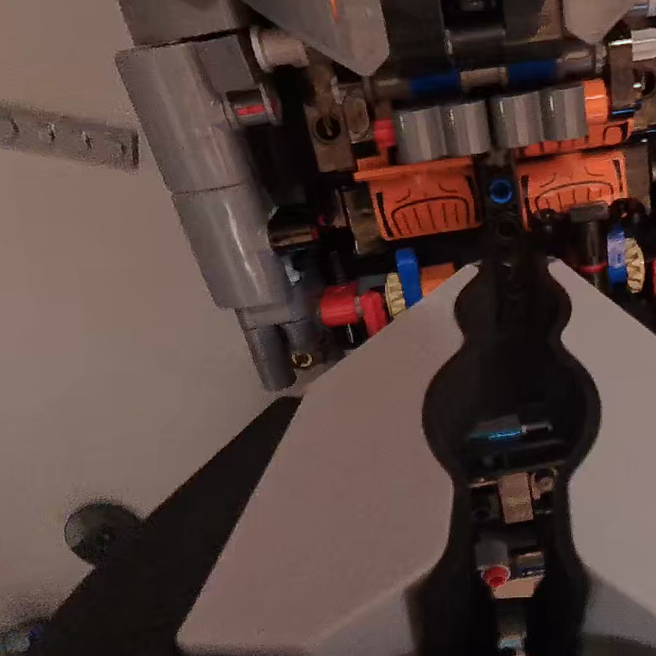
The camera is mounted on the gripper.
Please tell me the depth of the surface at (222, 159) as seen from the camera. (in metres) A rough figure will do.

About 0.13 metres

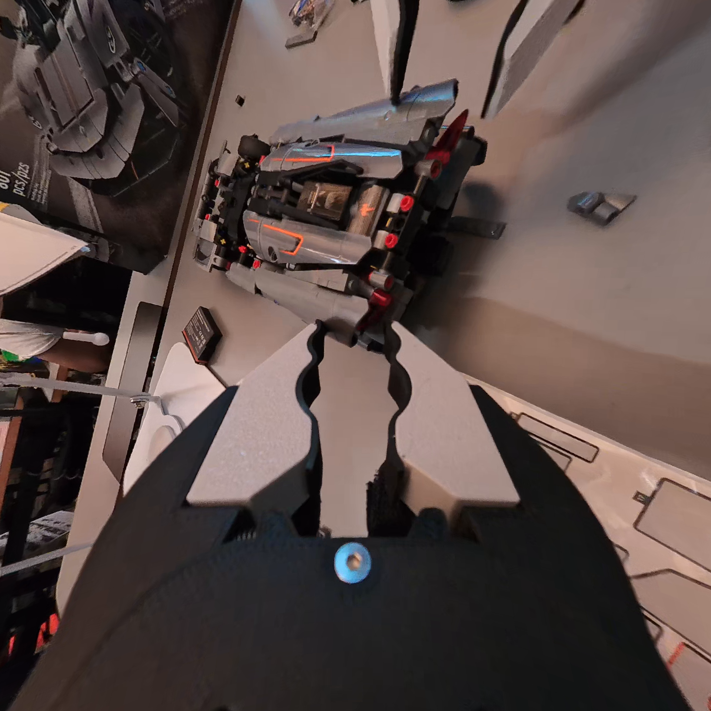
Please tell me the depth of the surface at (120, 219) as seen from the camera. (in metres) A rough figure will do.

About 0.38 metres

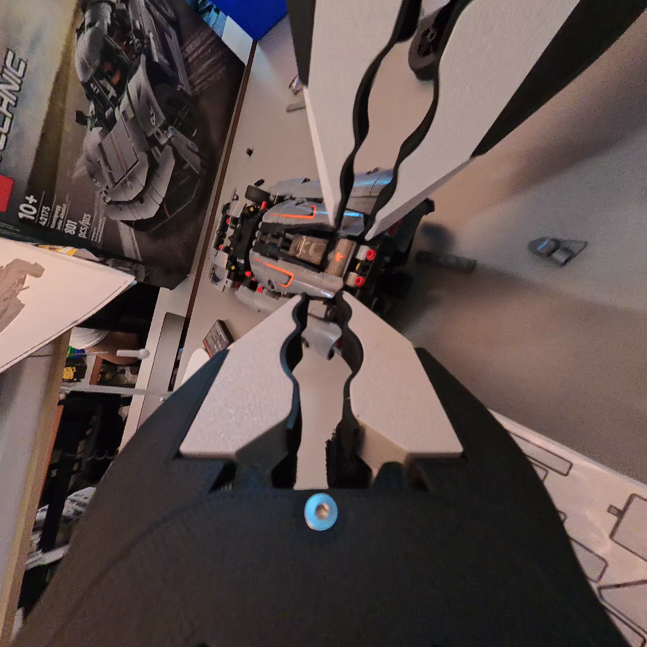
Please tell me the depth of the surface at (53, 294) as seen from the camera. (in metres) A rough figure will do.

About 0.26 metres

